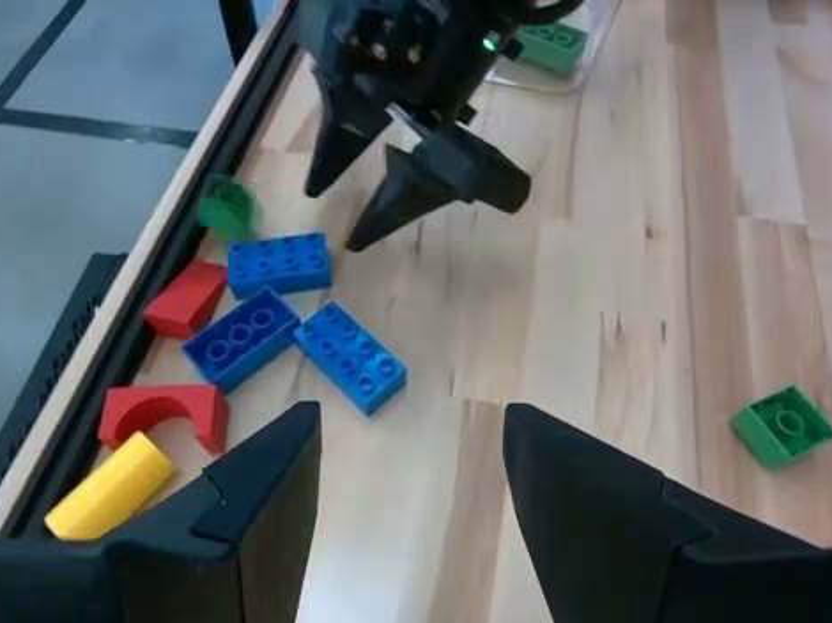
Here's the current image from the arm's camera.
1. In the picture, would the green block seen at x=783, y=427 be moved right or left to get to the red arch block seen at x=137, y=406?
Left.
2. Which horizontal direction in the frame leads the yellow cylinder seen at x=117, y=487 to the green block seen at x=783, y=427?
Right.
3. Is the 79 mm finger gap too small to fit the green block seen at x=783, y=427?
No.
